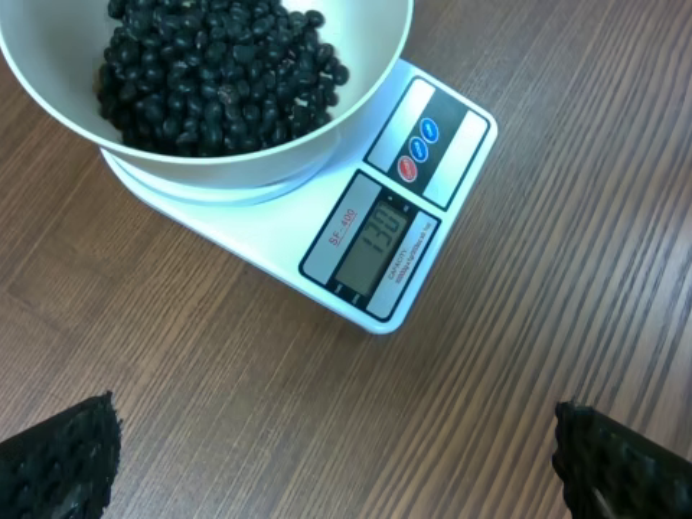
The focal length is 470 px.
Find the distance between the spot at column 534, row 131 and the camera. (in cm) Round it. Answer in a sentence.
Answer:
In this image, the depth of the spot at column 534, row 131 is roughly 30 centimetres.
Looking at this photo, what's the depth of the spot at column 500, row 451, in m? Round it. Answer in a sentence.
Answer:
The depth of the spot at column 500, row 451 is 0.25 metres.
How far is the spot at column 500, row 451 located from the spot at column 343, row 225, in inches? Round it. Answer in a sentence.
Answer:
The 3D distance between the spot at column 500, row 451 and the spot at column 343, row 225 comes to 6 inches.
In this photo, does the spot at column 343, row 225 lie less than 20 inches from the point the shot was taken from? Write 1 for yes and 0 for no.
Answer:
1
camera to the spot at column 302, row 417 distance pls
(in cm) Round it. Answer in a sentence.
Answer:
Measured from the camera, the spot at column 302, row 417 is 25 centimetres away.
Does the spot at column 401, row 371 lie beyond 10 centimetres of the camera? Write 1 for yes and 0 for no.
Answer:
1
